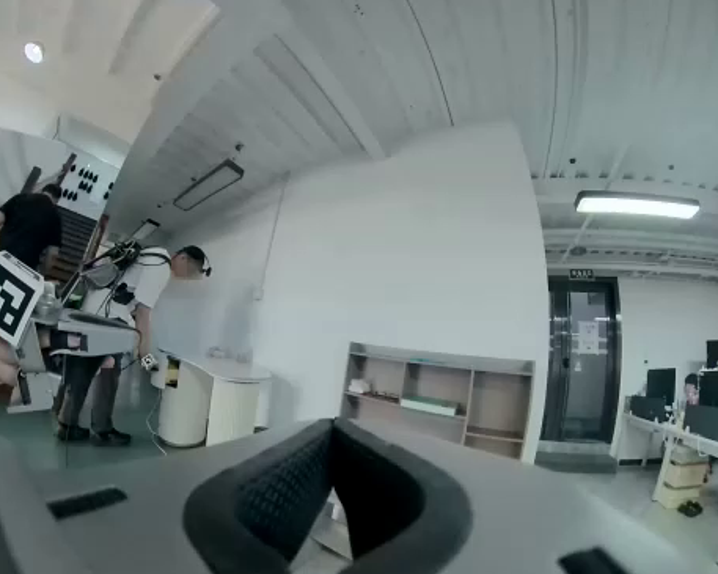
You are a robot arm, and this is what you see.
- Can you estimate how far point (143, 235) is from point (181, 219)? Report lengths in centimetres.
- 72 cm
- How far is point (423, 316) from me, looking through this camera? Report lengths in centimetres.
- 123 cm
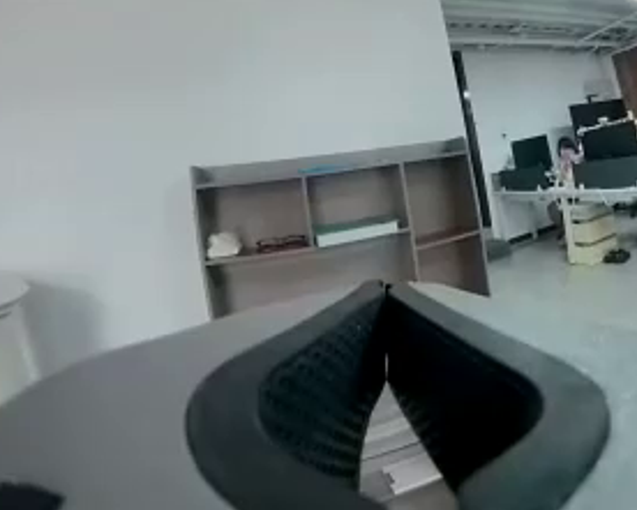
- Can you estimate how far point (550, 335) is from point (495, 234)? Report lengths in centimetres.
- 431 cm
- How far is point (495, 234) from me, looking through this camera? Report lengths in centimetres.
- 387 cm
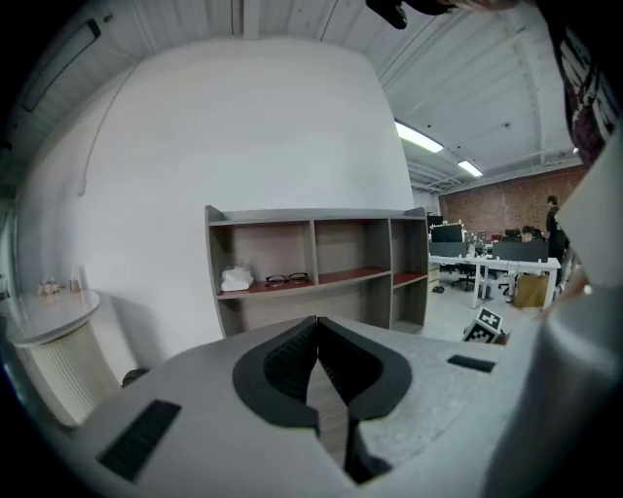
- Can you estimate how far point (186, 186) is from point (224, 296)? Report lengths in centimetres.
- 44 cm
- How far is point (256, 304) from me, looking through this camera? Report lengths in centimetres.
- 52 cm
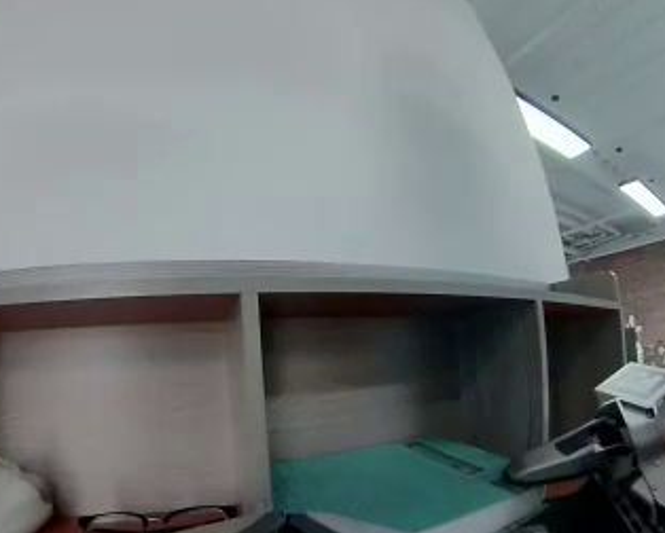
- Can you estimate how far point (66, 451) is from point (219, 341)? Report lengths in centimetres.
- 20 cm
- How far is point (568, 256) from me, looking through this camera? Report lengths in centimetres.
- 454 cm
